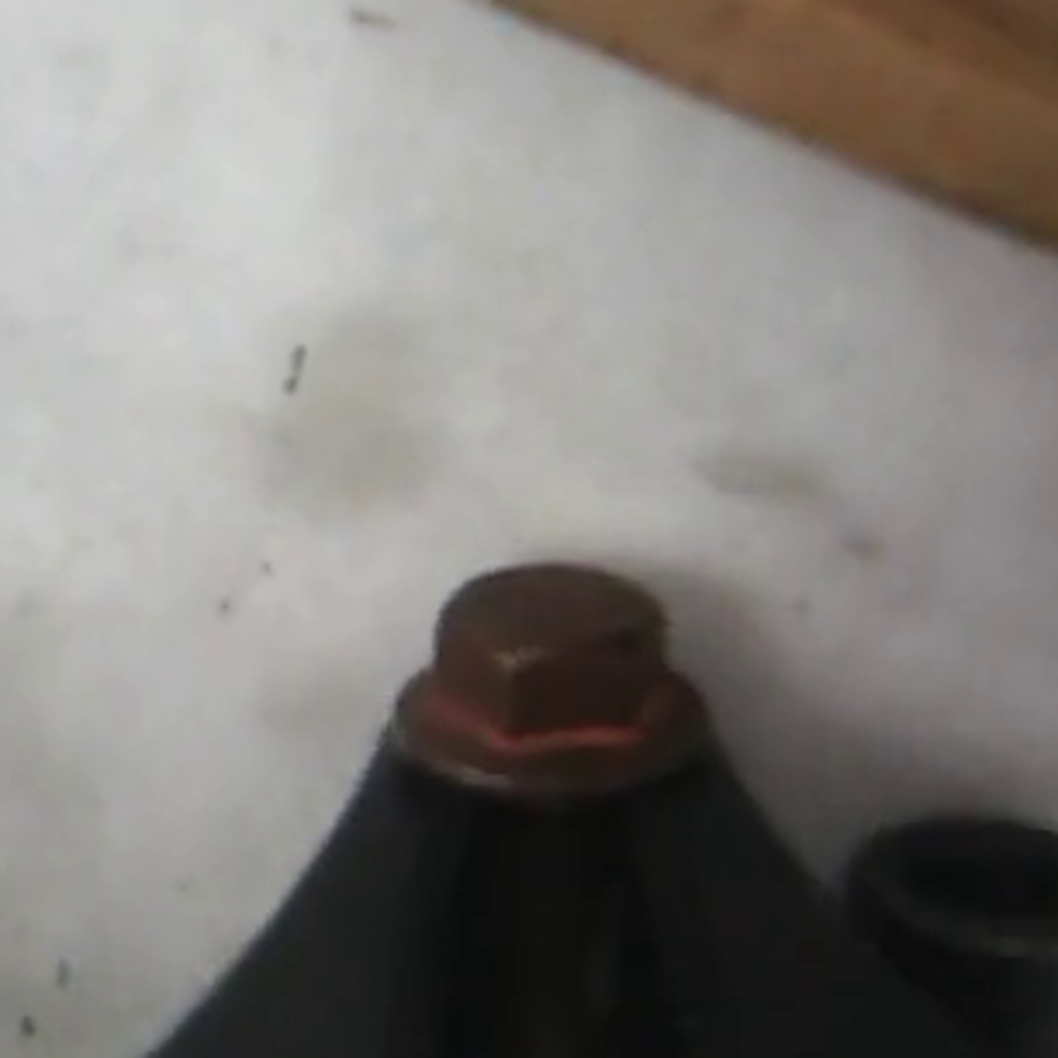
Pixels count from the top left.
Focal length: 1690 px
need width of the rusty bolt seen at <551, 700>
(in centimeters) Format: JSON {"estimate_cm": 1.9}
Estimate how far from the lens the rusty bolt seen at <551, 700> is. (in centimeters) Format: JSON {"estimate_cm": 10.5}
